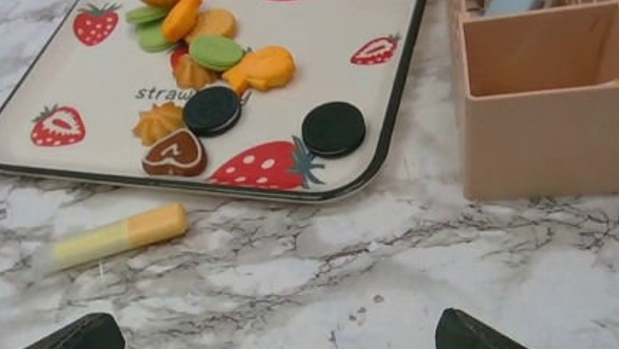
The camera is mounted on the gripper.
[request] The orange flower cookie seen at (162, 120) never gets reached by a sideways scan starting at the image centre if the scan goes which way, left or right?
[reply] right
[request] Sweeping the brown heart cookie seen at (178, 155) closer to the black round cookie seen at (336, 124): fingers go on which side of the brown heart cookie seen at (178, 155), right or left, in the camera view?
[reply] left
[request] As the wrist camera sees it, which direction, left or right, takes the gripper away from contact with the orange flower cookie seen at (162, 120)?
[reply] right
[request] Which side of the black round cookie seen at (336, 124) needs a block so the brown heart cookie seen at (178, 155) can't slide sideways into it, left or right, from the camera's view?
[reply] left
